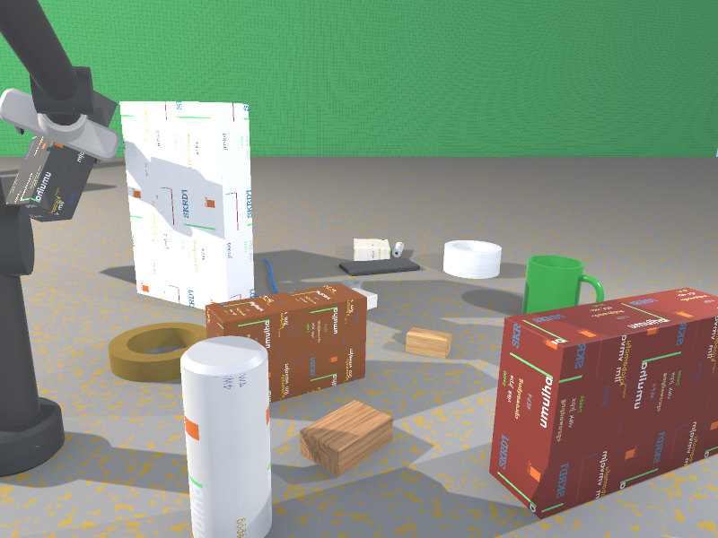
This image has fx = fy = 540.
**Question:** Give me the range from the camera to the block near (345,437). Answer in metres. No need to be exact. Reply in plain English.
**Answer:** Estimated at 0.44 m.

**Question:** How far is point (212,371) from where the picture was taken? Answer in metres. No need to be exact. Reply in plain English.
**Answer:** 0.31 m from the camera.

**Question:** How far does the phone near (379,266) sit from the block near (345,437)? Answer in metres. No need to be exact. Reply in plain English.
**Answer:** Roughly 0.59 m in a straight line.

